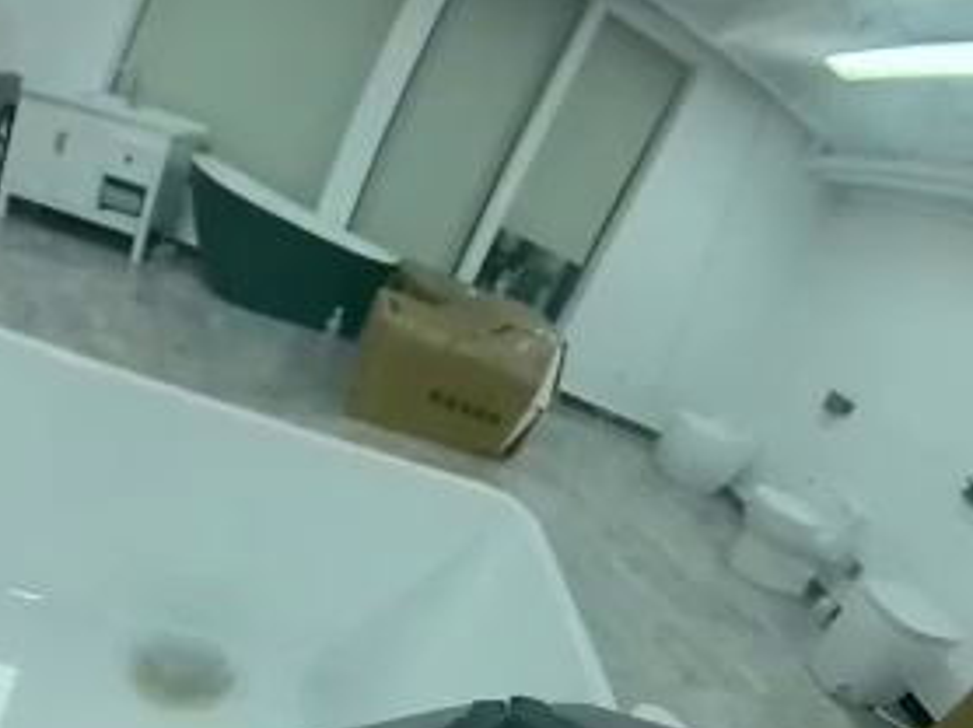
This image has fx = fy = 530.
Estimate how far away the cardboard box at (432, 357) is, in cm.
233.9
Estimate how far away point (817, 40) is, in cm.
239.9
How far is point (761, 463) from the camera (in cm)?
367.8
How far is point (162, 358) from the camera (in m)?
1.964
